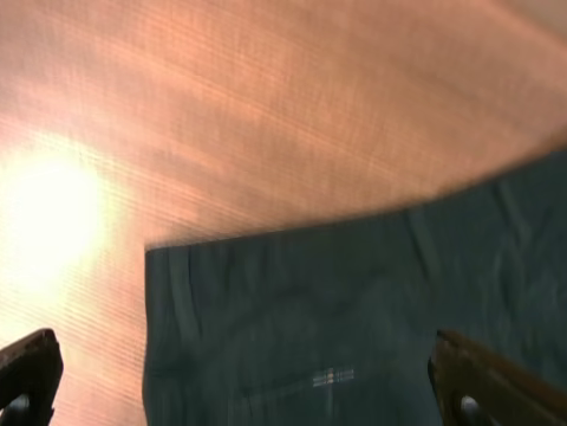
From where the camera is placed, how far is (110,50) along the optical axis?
0.756ft

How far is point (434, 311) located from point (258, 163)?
154mm

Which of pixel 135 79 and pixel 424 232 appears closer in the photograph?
pixel 135 79

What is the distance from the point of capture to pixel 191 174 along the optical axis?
0.234 metres

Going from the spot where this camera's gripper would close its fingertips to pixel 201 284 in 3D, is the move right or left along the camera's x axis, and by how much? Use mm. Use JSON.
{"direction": "left", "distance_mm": 40}

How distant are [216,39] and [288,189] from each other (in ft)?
0.363

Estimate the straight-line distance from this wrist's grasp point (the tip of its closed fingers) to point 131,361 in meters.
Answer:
0.147

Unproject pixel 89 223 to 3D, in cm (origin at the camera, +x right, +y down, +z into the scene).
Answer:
(-11.3, 0.6, 21.4)

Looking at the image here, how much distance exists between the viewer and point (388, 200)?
269 mm

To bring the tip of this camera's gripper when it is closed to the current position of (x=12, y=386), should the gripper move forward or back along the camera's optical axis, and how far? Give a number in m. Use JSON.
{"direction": "back", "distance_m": 0.023}

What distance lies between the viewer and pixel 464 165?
0.291 meters

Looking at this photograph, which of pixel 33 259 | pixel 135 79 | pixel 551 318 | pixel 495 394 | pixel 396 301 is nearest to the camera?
pixel 495 394

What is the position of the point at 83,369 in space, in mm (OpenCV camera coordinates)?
(-111, 87, 202)

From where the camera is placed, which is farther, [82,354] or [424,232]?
[424,232]

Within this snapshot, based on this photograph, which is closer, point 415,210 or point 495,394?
point 495,394

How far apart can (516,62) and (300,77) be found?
7.15 inches

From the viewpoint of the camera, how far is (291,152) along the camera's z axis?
0.255 m

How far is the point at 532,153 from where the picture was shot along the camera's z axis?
1.014 feet

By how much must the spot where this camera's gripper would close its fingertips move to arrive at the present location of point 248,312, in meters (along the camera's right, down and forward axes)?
(-0.012, 0.027, 0.137)

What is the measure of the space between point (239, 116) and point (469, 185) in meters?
0.174

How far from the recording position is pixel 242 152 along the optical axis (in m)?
0.246

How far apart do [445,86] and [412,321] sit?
172mm

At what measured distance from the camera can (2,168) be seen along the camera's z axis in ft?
0.670

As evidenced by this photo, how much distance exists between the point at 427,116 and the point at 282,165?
11.7cm

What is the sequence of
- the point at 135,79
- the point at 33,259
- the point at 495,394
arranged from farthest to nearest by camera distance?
1. the point at 135,79
2. the point at 33,259
3. the point at 495,394

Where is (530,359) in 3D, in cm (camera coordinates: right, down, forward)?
(17.3, 10.2, 28.3)

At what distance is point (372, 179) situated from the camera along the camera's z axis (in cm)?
26.9
